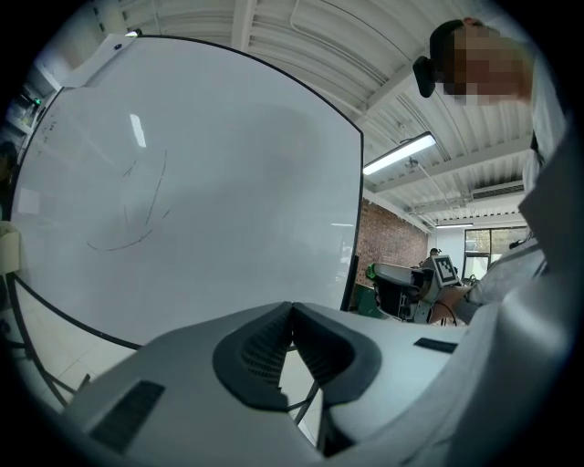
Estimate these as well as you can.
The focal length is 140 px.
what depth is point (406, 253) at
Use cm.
381.4 centimetres.
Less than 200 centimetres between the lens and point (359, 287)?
Nope.
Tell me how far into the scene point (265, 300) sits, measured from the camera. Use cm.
35.4 centimetres.
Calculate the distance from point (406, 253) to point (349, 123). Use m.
4.981 metres.
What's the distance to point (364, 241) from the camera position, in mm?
3172 millimetres.
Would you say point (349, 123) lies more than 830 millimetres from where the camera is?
Nope.
